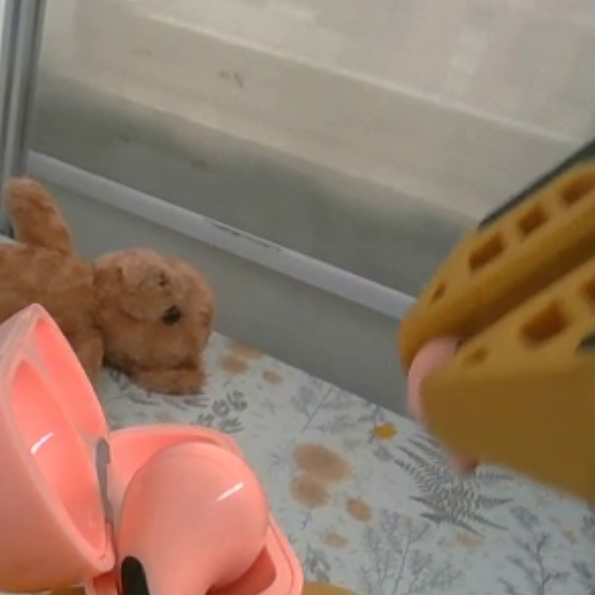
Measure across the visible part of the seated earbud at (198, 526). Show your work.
Actual size ≈ 1.5 cm
Opposite edges: (118, 526), (268, 526)
Size in the image = 268 − 118 = 150 px
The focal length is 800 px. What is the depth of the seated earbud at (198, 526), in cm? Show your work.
Distance from the camera = focal length × actual size / size in the image = 800 × 1.5 / 150 = 8.0 cm
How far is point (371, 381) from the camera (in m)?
0.85
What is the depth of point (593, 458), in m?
0.14
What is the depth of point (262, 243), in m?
0.86
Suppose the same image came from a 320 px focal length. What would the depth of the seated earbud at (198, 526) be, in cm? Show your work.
Distance from the camera = focal length × actual size / size in the image = 320 × 1.5 / 150 = 3.2 cm
